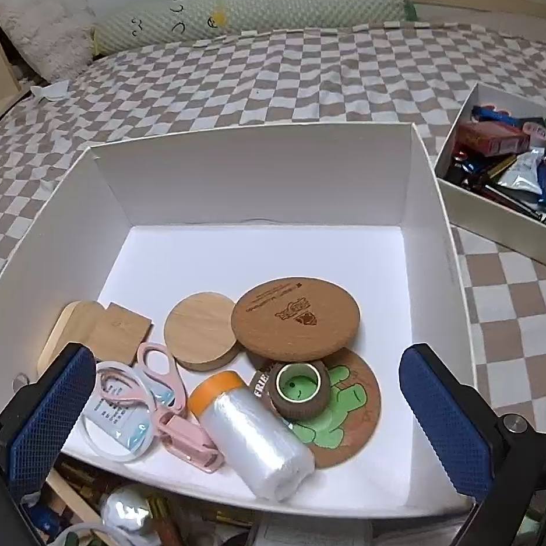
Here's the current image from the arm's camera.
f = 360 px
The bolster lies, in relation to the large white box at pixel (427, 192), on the left side of it in the image.
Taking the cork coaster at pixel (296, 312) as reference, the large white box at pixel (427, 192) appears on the right side in the photo.
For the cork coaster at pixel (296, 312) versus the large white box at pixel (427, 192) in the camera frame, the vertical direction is down.
